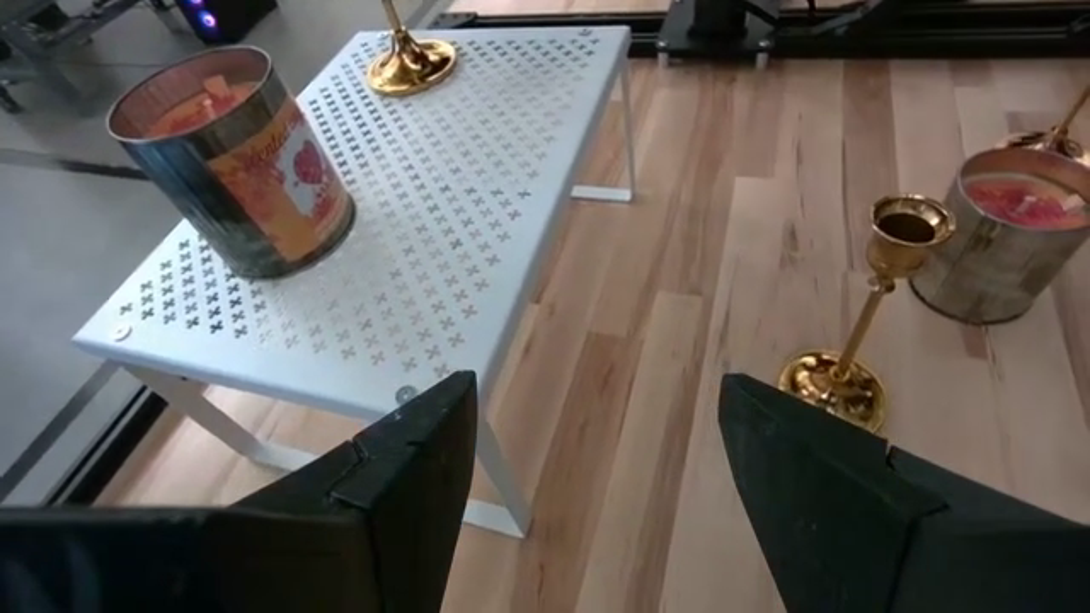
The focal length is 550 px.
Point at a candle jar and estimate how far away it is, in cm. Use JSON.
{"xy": [210, 126], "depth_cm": 22.5}
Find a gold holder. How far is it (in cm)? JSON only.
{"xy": [823, 375], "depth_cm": 35.8}
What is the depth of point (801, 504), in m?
0.078
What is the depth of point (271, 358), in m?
0.255
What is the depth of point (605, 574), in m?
0.317
